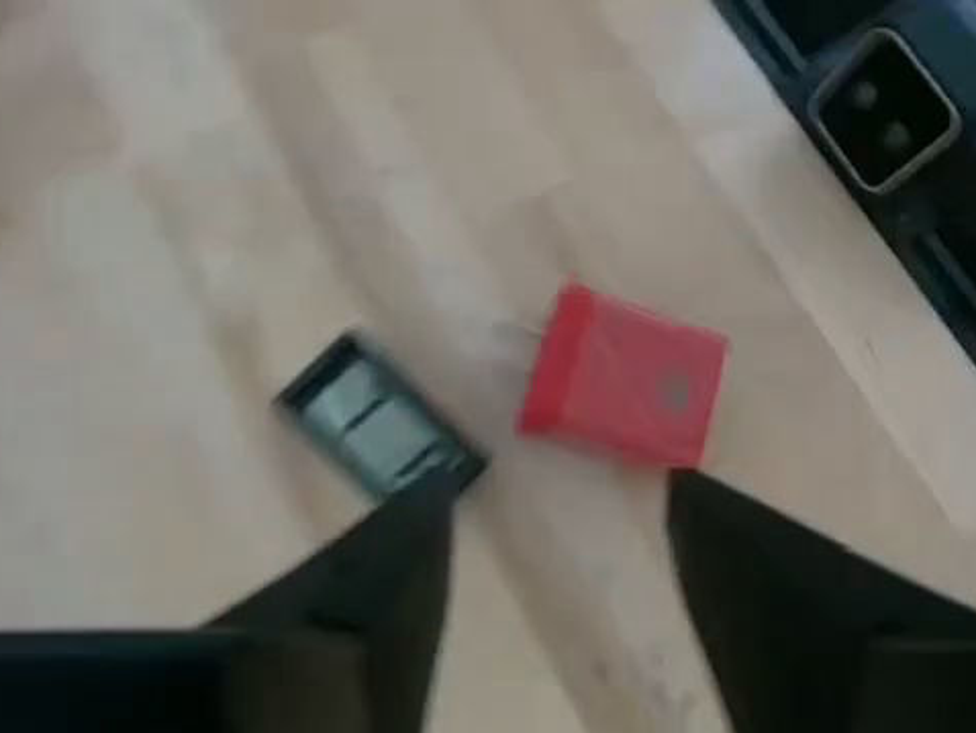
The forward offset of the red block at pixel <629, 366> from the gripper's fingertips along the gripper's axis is 10.2 centimetres.
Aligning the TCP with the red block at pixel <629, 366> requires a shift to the right.
